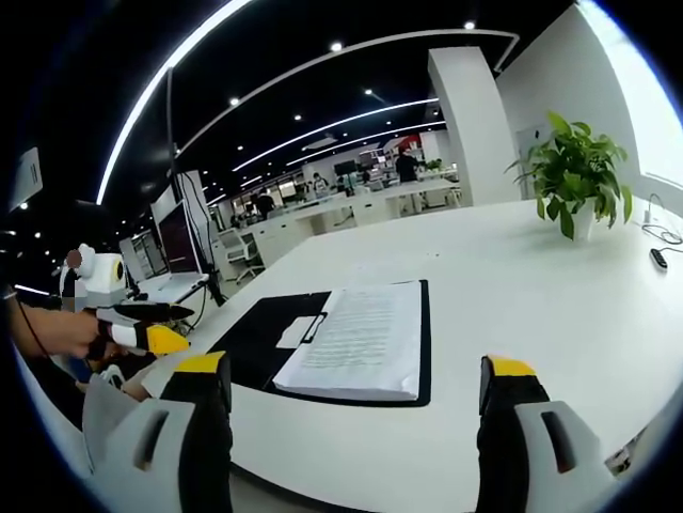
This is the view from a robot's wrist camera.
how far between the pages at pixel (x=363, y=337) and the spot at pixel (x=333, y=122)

5.49 m

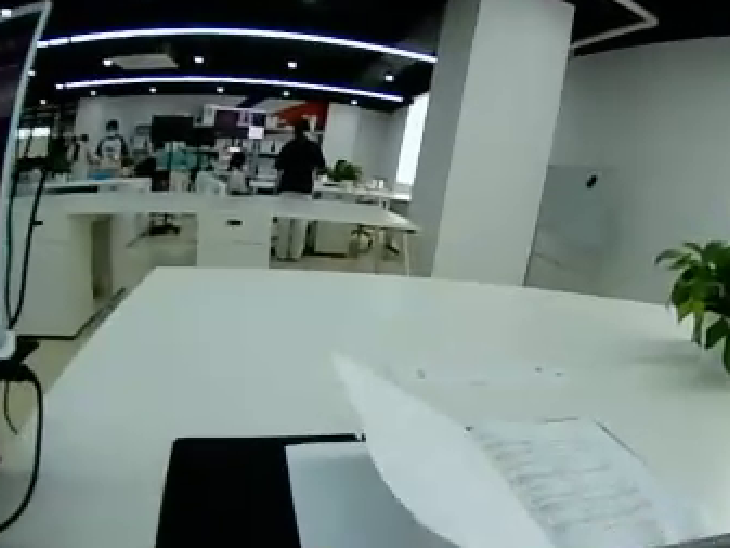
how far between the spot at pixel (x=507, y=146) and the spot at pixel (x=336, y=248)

2.74 m

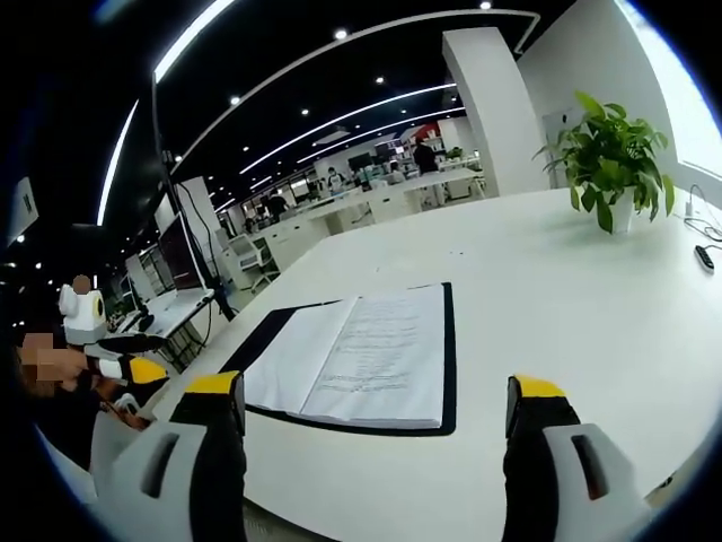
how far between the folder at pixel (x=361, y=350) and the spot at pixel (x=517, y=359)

0.23 m

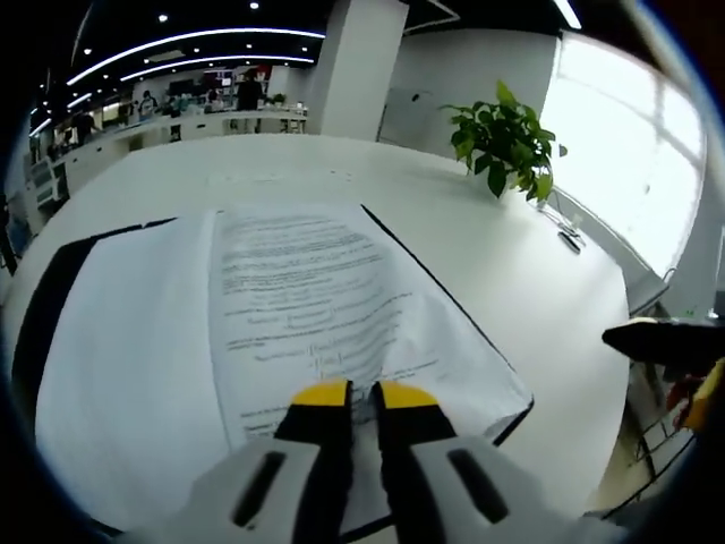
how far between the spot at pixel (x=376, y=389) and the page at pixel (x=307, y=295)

0.09 m

